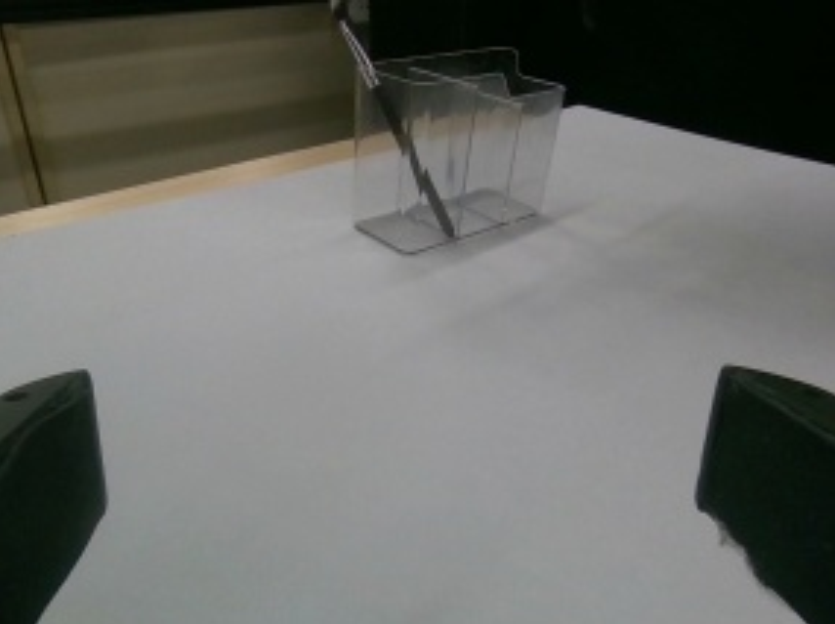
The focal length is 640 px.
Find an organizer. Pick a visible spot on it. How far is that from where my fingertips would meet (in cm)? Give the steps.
Where the fingertips would meet: pixel (392, 394), depth ≈ 11.4 cm
Organizer: pixel (476, 109), depth ≈ 36.2 cm
Ahead = object depth − fingertip depth = 36.2 − 11.4 = 24.8 cm
Right of the fingertips ≈ 6.9 cm
Down from the fingertips ≈ -14.6 cm
Distance = √(ahead² + right² + down²) = √(24.8² + 6.9² + (-14.6)²) = 29.6 cm
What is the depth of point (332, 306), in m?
0.339
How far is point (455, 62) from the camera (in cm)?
40.9
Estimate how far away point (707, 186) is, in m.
0.502
